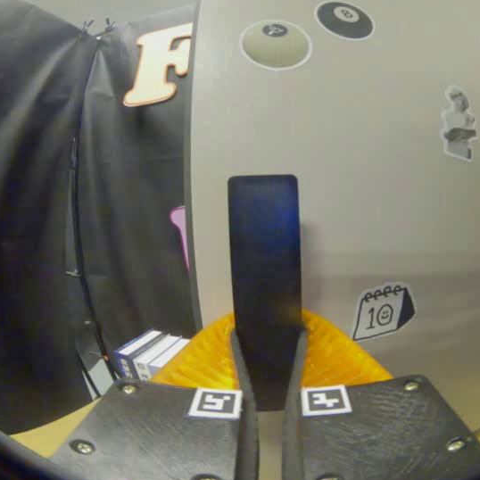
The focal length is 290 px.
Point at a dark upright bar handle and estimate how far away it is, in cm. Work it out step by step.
Location: (264, 266)
Edges: (233, 294), (301, 291)
Span in pixels = sqrt((301 - 233)^2 + (294 - 291)^2) = 68 px
True span ≈ 2.7 cm
Depth = focal length * true span / span in pixels = 290 * 2.7 / 68 = 11.5 cm
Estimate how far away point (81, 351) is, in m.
0.454
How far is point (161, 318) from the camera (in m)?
0.510
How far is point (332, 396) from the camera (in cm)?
6.3
